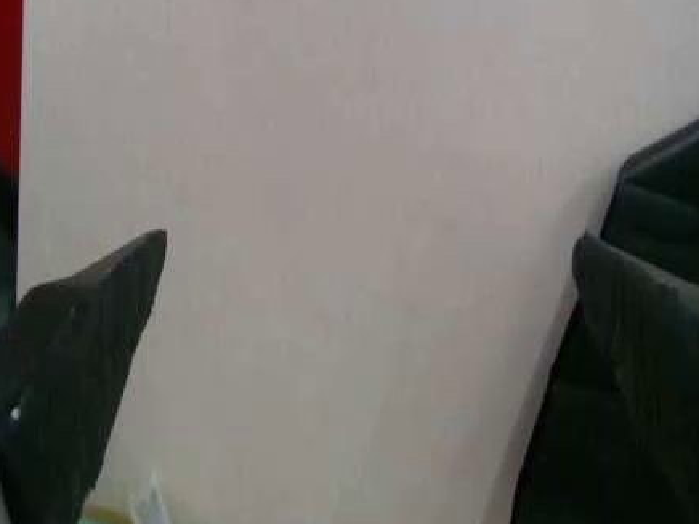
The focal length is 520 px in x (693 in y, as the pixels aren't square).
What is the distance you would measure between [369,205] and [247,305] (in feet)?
0.41

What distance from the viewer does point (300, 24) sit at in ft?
1.24

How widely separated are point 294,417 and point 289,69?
23.1 cm

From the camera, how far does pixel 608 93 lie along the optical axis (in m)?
0.39

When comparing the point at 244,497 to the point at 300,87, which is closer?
the point at 300,87

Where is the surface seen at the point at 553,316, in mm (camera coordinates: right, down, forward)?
(167, 33, 436)

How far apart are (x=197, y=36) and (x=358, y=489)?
13.02 inches

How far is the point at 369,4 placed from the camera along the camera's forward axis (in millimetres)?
374

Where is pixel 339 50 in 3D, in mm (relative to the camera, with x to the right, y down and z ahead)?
(-8, -117, 384)

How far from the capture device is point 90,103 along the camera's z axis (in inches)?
15.76

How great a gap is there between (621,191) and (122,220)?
0.39m

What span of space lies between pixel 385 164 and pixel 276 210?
92 mm

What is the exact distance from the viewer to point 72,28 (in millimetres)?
384

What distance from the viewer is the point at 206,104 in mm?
398

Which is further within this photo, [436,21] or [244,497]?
[244,497]

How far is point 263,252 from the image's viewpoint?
1.417ft

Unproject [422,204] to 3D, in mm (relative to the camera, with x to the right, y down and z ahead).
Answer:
(57, -34, 415)

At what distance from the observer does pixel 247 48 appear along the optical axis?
1.264 feet

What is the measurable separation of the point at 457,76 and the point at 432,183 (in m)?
0.06

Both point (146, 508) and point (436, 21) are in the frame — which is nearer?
point (436, 21)

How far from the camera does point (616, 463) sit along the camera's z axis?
430mm
